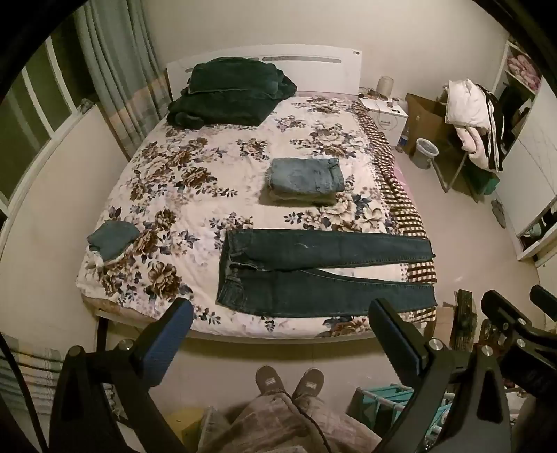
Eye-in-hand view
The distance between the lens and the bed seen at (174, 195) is 1.153 metres.
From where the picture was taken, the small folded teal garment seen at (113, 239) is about 0.921 metres away.
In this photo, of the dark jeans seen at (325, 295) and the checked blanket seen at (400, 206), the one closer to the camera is the dark jeans.
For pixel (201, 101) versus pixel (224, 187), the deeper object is pixel (201, 101).
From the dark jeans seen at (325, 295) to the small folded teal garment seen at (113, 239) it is 1.154 metres.
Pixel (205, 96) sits 1.431 metres from the camera.
